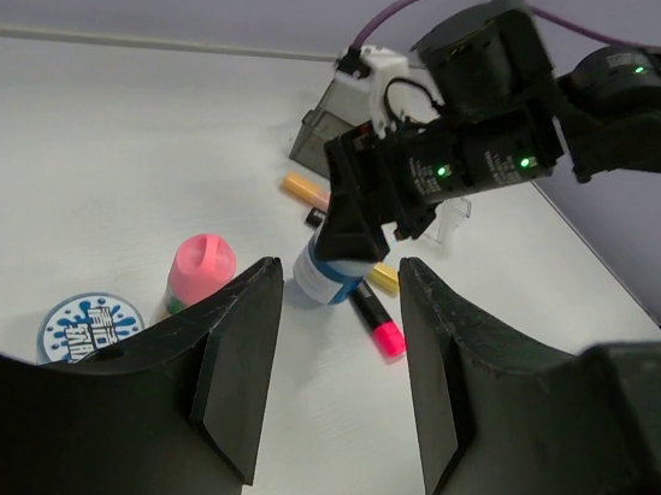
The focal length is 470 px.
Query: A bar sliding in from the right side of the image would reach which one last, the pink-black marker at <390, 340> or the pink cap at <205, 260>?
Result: the pink cap
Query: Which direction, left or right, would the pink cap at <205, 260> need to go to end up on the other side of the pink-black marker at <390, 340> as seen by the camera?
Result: right
